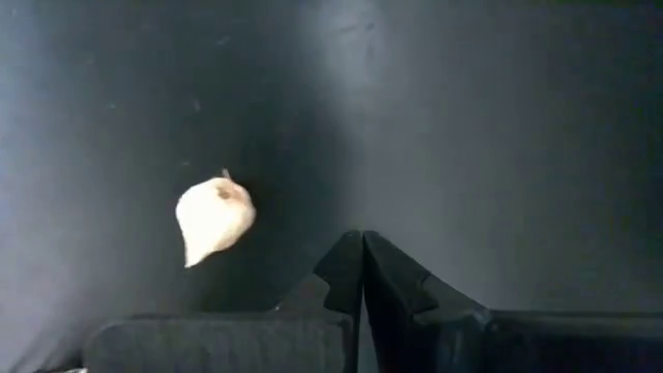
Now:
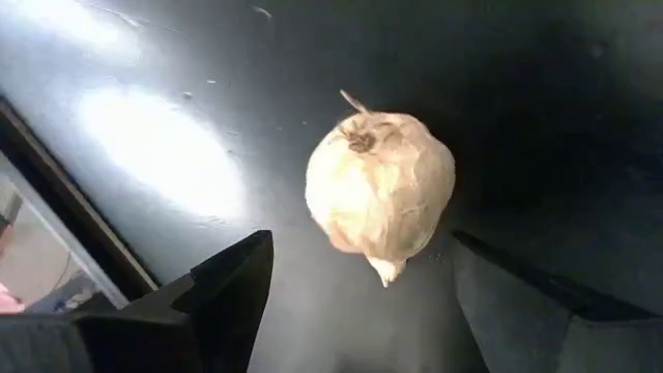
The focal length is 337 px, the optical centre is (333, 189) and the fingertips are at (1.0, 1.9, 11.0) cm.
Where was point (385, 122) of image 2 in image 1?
[235, 189]
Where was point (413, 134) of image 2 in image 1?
[245, 197]
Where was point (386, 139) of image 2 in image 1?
[235, 197]
